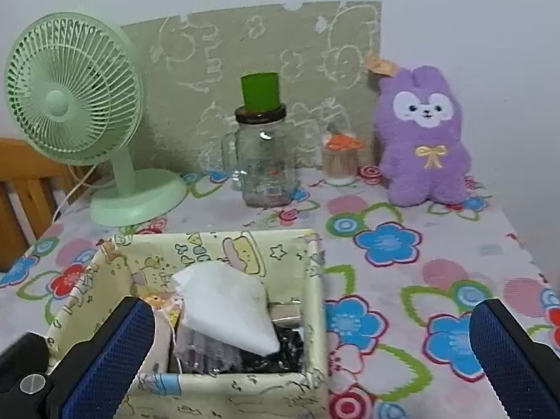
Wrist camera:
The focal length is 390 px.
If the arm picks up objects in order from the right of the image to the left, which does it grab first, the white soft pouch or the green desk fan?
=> the white soft pouch
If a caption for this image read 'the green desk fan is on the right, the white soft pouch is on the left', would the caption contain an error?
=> yes
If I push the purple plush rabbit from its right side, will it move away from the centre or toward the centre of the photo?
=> toward the centre
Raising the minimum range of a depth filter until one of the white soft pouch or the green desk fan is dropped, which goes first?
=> the white soft pouch
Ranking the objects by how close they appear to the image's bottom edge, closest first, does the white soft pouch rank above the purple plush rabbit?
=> yes
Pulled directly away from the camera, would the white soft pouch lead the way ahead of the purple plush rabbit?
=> no
